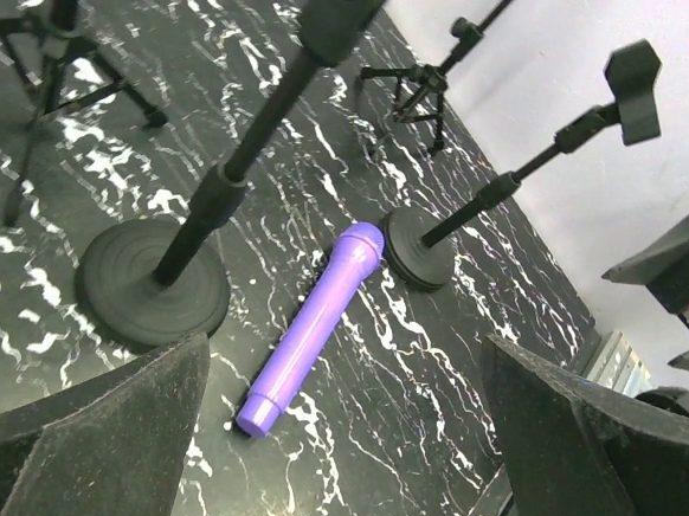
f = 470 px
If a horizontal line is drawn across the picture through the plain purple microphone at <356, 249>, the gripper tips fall below it.
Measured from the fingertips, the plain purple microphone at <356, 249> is 29.2 centimetres away.
